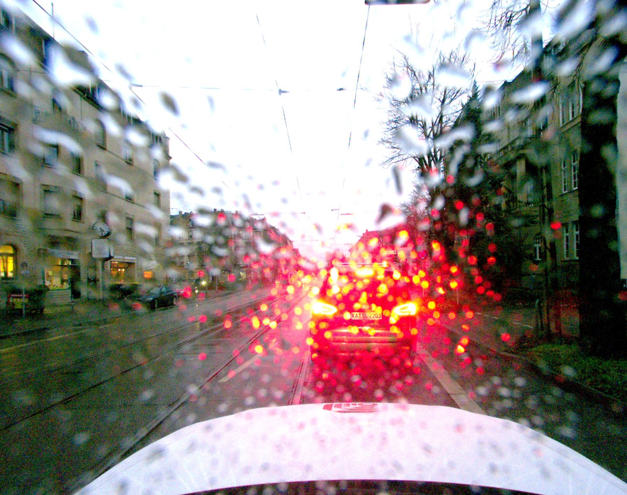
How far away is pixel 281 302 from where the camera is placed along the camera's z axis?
1865 inches

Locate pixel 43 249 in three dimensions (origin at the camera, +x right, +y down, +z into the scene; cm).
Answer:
(-1603, 27, 2204)

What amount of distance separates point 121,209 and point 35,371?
91.6 ft

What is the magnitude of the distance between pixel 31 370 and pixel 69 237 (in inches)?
795

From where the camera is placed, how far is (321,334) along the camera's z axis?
526 centimetres

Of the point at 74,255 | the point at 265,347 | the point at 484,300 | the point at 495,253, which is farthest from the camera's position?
the point at 74,255

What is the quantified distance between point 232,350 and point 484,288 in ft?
45.5

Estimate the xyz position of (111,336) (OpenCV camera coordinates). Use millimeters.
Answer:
(-5784, 2594, 10221)

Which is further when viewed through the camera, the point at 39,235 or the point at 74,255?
the point at 74,255

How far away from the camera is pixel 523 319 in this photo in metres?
10.0

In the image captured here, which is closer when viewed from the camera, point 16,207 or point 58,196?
point 16,207

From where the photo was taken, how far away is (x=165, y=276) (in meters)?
39.1

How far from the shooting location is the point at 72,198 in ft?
79.3

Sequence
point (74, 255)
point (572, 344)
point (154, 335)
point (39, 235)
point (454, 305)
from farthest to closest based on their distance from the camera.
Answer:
point (74, 255) > point (39, 235) > point (454, 305) > point (154, 335) > point (572, 344)

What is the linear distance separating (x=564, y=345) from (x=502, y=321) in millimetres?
4857

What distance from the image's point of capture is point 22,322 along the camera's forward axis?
579 inches

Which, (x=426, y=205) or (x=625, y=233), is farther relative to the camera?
(x=625, y=233)

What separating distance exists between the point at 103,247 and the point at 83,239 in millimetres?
4619

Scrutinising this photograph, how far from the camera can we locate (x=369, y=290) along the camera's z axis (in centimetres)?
523

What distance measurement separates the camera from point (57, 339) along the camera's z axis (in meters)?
10.1

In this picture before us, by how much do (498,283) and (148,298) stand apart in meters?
20.1

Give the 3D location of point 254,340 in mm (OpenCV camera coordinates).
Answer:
(-1387, 2257, 8185)

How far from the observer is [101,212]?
95.3ft
